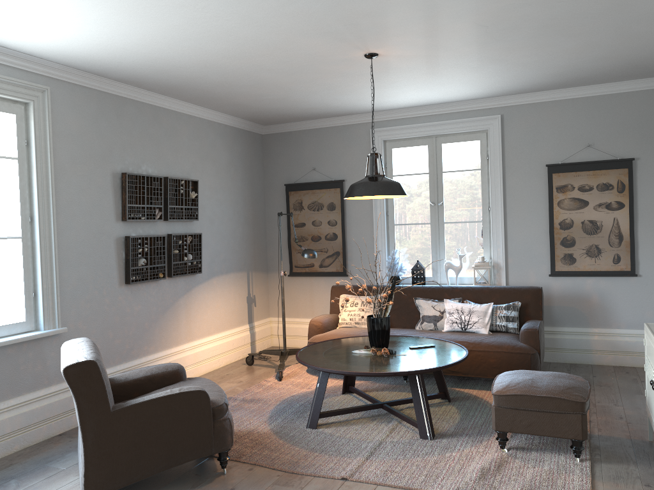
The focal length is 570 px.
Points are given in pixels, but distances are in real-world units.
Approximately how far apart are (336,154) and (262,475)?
4.15m

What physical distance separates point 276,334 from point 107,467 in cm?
406

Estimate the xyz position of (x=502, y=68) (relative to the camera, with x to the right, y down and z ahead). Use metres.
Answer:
(1.49, -1.46, 4.78)

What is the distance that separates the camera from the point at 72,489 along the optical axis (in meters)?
3.24

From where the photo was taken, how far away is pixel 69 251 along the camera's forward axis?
4348 mm

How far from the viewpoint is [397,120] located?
6370 millimetres

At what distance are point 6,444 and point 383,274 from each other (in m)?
4.01

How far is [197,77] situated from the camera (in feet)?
15.5

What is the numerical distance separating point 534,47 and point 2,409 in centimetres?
455

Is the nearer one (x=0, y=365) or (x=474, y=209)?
(x=0, y=365)

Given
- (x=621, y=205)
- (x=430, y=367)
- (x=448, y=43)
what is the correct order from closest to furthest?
(x=430, y=367) → (x=448, y=43) → (x=621, y=205)

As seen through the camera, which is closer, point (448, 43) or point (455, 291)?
point (448, 43)

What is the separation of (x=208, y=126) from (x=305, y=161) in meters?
1.32

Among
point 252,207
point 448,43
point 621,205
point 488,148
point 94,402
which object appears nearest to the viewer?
point 94,402

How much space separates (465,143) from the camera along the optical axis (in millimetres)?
6119

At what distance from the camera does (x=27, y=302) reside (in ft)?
13.3

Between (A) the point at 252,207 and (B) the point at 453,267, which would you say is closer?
(B) the point at 453,267

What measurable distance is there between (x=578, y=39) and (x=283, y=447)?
354 cm

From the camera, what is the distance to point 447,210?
20.4ft

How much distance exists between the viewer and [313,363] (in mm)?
4004

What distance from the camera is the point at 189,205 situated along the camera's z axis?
5.61 metres

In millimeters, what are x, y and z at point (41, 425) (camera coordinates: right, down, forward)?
(-2036, 1315, 4044)

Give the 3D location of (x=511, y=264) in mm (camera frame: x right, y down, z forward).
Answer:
(1934, 242, 5926)
